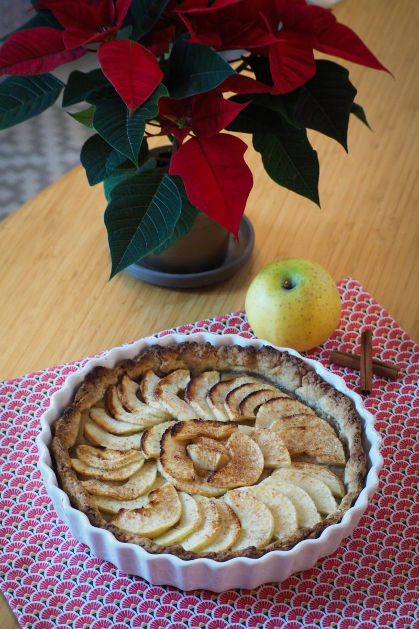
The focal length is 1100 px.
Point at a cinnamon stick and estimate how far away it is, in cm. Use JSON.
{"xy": [356, 364], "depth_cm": 102.2}
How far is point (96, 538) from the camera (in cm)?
82.4
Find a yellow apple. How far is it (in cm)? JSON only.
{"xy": [293, 303], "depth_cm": 100.7}
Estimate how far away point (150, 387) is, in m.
0.94
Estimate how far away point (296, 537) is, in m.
0.82
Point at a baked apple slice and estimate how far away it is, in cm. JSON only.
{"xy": [128, 487], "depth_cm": 86.2}
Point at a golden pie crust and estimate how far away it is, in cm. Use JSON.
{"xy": [227, 369], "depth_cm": 96.3}
